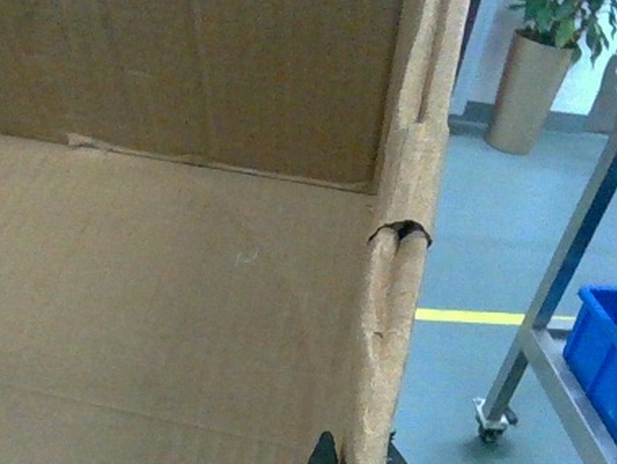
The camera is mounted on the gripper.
| farther item, the spot at (398, 243) vs the spot at (43, 372) | the spot at (43, 372) |
| proximity winner the spot at (262, 199) vs the spot at (347, 20) | the spot at (347, 20) |
| est. distance the spot at (388, 75) to the spot at (54, 360) | 20 centimetres |
| depth at the spot at (54, 360) | 29 centimetres |
